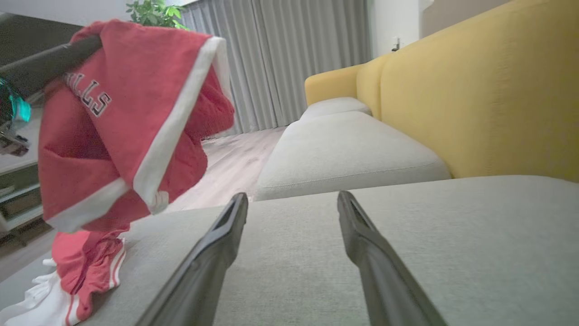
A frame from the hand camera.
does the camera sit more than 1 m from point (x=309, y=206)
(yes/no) No.
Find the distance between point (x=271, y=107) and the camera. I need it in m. 3.593 m.
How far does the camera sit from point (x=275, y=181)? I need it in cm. 64.8 cm.
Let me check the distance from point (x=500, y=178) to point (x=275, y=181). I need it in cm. 49.7 cm.
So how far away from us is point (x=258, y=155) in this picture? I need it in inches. 88.6 in.
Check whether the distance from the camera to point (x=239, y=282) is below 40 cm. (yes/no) Yes.
